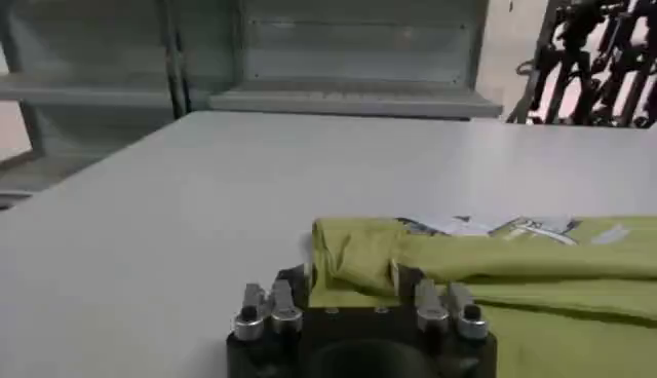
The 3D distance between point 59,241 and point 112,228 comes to 3.6cm.
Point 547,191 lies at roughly 35.6cm from the camera.
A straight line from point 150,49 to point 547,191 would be 148.1cm long.
